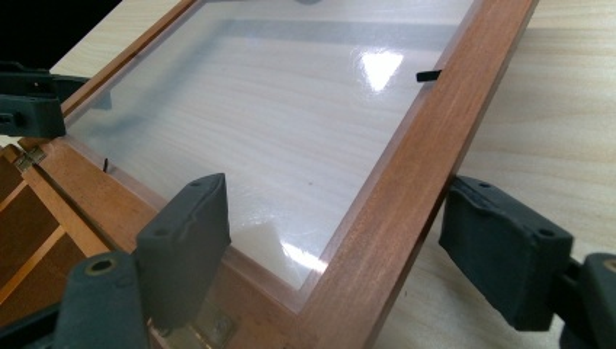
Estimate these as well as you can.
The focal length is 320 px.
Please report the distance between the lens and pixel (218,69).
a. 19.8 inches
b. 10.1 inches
b
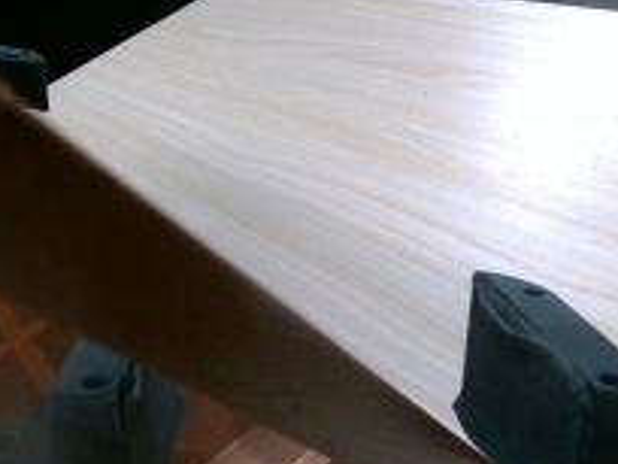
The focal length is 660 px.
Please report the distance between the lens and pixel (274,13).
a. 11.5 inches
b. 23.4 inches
b
